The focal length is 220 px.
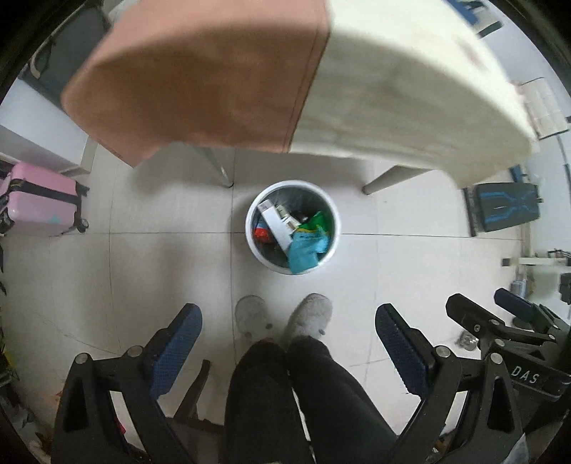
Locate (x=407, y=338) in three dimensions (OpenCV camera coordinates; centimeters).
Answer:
(5.4, 4.4, 8.2)

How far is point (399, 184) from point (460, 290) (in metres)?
0.698

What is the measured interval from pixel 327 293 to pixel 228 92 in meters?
0.767

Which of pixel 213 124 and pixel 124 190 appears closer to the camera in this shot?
pixel 213 124

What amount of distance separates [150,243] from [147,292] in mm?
204

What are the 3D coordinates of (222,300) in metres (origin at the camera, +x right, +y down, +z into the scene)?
(-0.250, 0.221, 0.792)

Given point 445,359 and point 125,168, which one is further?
point 125,168

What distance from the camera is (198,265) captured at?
2.588 ft

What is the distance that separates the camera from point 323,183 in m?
0.856

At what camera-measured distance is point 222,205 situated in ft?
2.656

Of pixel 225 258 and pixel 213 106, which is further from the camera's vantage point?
pixel 225 258

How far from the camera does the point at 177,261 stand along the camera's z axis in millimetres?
780

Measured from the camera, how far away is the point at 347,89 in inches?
8.28

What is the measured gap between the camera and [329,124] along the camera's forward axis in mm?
292

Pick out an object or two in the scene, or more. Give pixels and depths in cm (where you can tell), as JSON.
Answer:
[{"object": "green wrapper", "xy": [319, 223], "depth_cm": 62.9}, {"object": "pink suitcase", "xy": [41, 203]}, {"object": "white round trash bin", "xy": [254, 246], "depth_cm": 57.1}, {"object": "teal bag", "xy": [303, 252], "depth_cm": 55.6}, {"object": "white box", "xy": [277, 223], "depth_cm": 59.4}]

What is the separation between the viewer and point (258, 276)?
0.813 metres

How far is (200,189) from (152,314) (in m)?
0.556

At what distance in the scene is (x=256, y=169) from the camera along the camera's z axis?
828 millimetres
